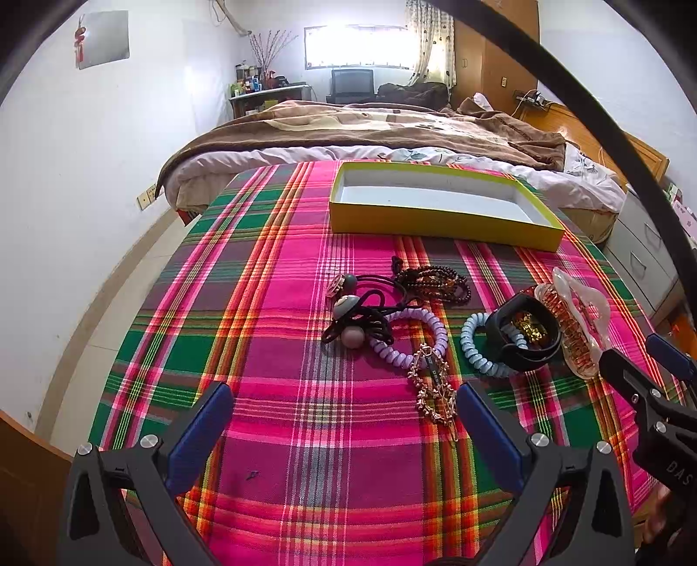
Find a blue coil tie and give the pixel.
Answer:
[484, 344]

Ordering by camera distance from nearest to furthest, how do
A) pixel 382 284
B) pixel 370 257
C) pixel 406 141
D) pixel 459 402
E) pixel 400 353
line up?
pixel 459 402 → pixel 400 353 → pixel 382 284 → pixel 370 257 → pixel 406 141

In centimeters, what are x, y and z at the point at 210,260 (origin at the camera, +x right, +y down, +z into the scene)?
(-13.8, -4.5, 24.8)

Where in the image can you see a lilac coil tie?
(414, 335)

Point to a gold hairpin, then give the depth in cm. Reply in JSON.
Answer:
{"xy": [429, 388], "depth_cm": 15.2}

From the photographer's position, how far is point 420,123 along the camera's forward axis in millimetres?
1134

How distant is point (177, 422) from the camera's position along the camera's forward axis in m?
0.072

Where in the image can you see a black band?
(523, 335)

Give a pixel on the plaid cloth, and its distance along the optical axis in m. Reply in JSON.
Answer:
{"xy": [279, 331], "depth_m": 0.185}

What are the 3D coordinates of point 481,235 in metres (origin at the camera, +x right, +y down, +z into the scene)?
(0.144, -0.073, 0.253)

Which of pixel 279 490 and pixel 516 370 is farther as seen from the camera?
pixel 516 370

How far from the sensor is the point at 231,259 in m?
0.248

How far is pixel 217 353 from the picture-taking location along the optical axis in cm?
17.2

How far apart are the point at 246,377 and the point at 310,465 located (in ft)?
0.229

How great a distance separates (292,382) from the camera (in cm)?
15.8

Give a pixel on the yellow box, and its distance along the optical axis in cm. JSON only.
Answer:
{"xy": [440, 218], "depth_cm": 24.3}

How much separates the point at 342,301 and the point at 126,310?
1.235 m

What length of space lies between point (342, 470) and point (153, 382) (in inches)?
5.70

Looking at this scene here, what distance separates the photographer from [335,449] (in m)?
0.129

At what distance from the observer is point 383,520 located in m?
0.101

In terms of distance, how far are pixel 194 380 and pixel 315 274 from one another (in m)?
0.130

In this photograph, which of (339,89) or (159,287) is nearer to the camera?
(159,287)

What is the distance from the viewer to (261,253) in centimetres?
25.2
